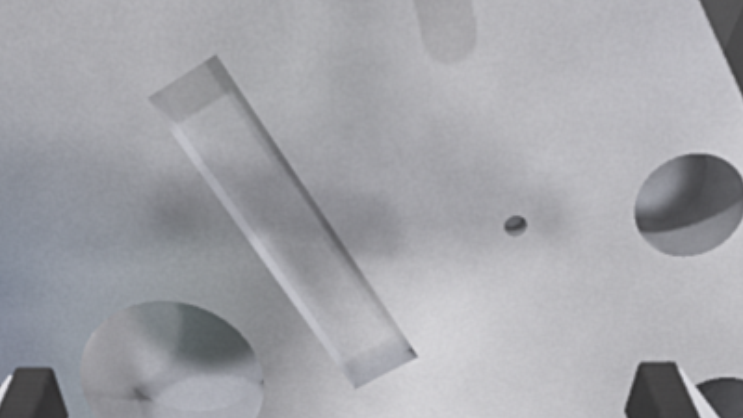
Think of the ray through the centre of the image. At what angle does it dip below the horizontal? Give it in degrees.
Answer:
69
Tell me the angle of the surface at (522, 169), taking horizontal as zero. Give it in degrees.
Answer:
0
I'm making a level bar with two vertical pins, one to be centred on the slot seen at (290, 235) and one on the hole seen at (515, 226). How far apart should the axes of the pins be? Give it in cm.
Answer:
4
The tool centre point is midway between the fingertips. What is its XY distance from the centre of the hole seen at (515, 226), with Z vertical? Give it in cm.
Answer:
3
